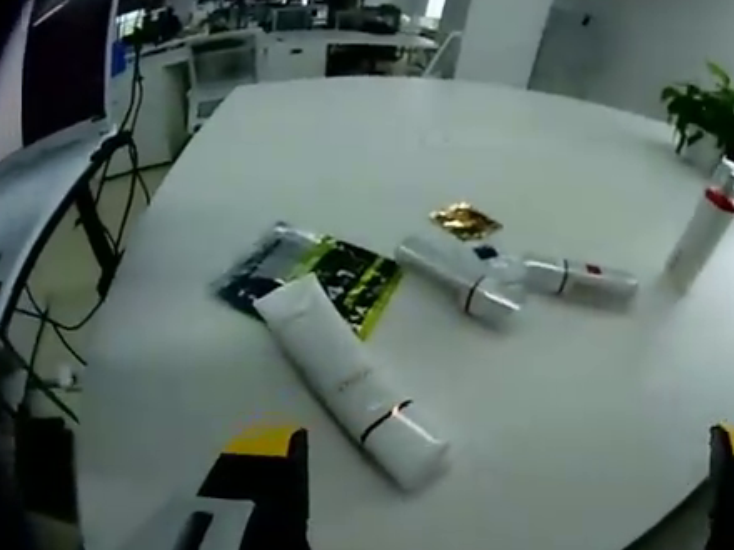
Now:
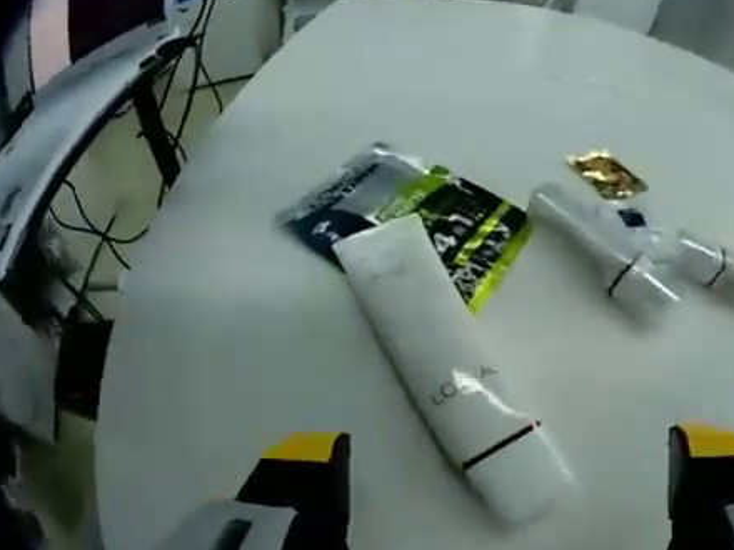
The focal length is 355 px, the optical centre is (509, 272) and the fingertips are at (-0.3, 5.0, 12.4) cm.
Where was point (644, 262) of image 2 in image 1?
[489, 284]
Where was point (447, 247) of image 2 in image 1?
[337, 295]
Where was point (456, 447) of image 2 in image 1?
[356, 430]
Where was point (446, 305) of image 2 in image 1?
[342, 335]
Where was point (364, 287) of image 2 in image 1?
[280, 330]
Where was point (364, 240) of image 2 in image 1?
[276, 296]
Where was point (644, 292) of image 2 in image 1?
[488, 306]
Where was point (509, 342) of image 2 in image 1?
[393, 357]
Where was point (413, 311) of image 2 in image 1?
[319, 341]
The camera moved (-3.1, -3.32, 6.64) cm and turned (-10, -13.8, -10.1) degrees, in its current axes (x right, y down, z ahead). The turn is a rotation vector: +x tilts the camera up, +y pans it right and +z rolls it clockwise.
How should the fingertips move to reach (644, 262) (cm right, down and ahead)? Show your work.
Same point in image 1: (489, 284)
Lens distortion: too large to triangulate
Estimated depth ≈ 22.2 cm
Right of the camera ≈ 8.9 cm
Down from the camera ≈ -0.6 cm
From the fingertips = (right, down, depth) - fingertips = (8.9, -0.6, 22.2) - (-0.3, 5.0, 12.4) = (9.2, -5.6, 9.8) cm
Between the fingers? no
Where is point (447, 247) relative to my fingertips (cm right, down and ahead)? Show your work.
Same point in image 1: (337, 295)
Lens distortion: noticeable, but triangulation still works here
Without the rotation = (337, 295) rotated by (10, 13.8, 10.1) degrees = (436, 212)
Disparity in y = 212 - 247 = -35 px
Pixels from centre = 212 - 272 = -60 px
Depth = (focal length × move down - pixels from centre × move ahead) / disparity = (355 × (-3.32) - (-60) × 6.64) / (-35) = (-1178.6 - (-398.4)) / (-35) = -780.2 / (-35) = 22.3 cm
Right of the camera = (x - centre x) × depth / focal length = (447 - 509) × 22.3 / 355 = -3.9 cm
Down from the camera = (y - centre y) × depth / focal length = (247 - 272) × 22.3 / 355 = -1.6 cm
From the fingertips = (right, down, depth) - fingertips = (-3.9, -1.6, 22.3) - (-0.3, 5.0, 12.4) = (-3.6, -6.6, 9.9) cm
Between the fingers? no
